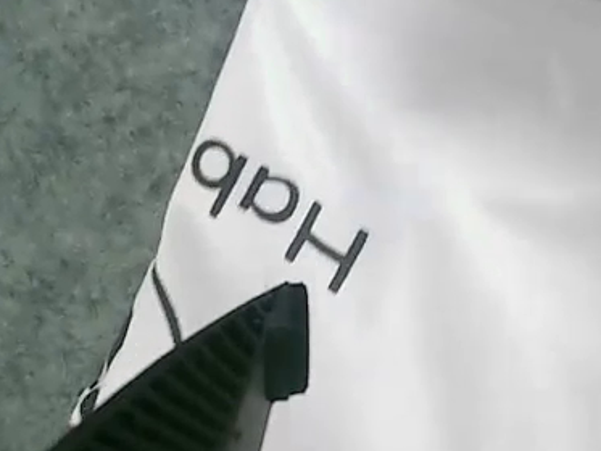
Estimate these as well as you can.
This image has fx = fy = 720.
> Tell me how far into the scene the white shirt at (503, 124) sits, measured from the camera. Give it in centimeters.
Depth: 17.7 centimeters.
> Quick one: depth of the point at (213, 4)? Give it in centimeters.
It's roughly 19.5 centimeters from the lens.
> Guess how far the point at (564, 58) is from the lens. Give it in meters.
Its depth is about 0.170 meters.
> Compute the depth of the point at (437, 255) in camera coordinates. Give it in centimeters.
About 18.7 centimeters.
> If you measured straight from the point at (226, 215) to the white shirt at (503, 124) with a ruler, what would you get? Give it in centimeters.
Somewhere around 7.9 centimeters.
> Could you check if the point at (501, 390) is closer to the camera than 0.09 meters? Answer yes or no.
no
